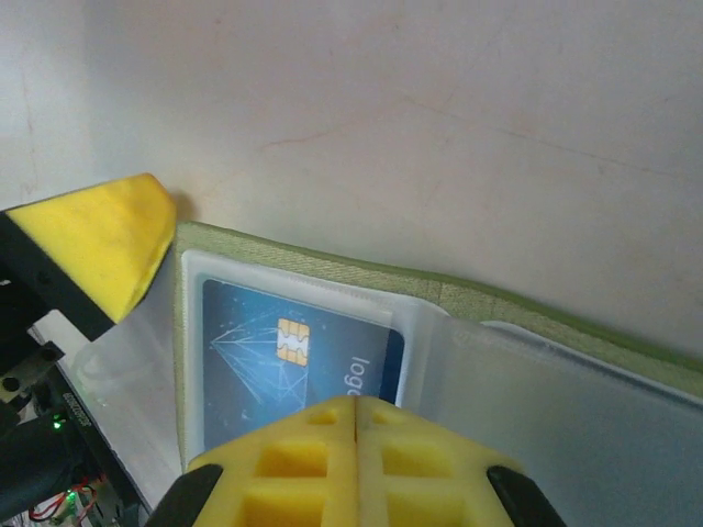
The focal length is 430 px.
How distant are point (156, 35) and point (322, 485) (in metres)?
0.17

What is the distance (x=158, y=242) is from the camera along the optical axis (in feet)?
0.53

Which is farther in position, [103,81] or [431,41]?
[103,81]

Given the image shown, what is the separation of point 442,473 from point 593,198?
5.4 centimetres

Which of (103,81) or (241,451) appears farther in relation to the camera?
(103,81)

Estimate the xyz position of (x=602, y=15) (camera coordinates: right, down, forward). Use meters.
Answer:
(0.041, -0.040, 0.069)

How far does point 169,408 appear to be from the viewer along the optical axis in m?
0.22

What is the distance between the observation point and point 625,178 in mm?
71

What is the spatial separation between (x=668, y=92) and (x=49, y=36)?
294mm

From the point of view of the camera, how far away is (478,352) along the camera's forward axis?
0.09 metres

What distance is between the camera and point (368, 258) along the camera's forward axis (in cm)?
11.1

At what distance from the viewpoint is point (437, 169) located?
0.307 feet

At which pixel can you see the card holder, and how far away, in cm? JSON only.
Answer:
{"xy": [331, 269], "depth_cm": 9.8}

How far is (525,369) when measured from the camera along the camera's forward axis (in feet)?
0.28

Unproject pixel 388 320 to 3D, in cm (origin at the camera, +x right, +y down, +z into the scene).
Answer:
(0.8, 1.2, 9.4)

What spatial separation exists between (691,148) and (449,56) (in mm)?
46

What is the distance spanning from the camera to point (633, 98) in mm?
68

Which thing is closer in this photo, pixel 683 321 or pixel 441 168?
pixel 683 321
